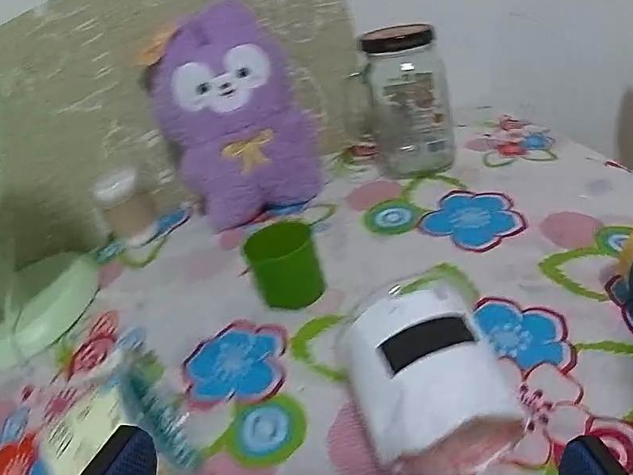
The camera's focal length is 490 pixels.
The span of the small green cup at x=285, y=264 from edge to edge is 4.6 cm.
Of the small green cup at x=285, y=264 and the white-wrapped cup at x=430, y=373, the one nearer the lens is the white-wrapped cup.
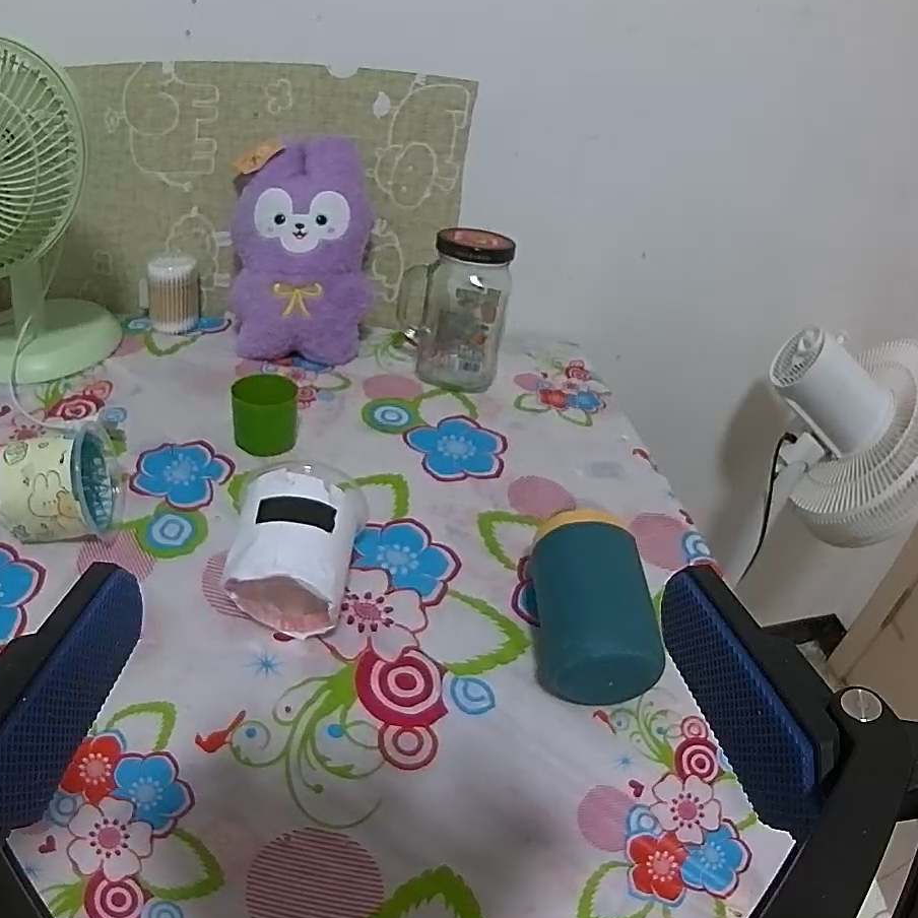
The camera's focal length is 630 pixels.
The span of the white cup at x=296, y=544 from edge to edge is 6.4 cm.
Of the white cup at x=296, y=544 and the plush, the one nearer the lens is the white cup.
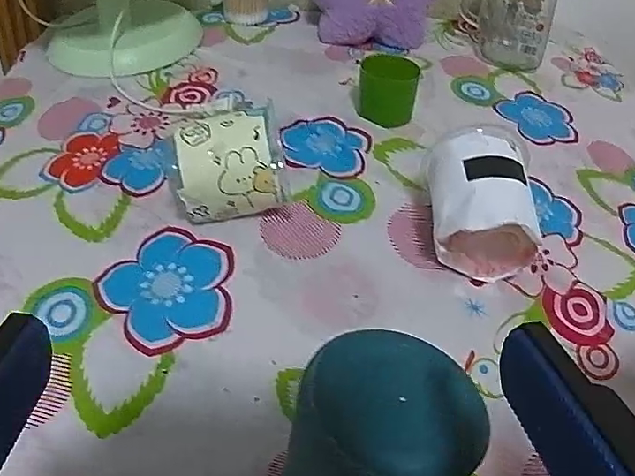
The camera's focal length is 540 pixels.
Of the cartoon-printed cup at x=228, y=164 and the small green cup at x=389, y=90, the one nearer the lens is the cartoon-printed cup.
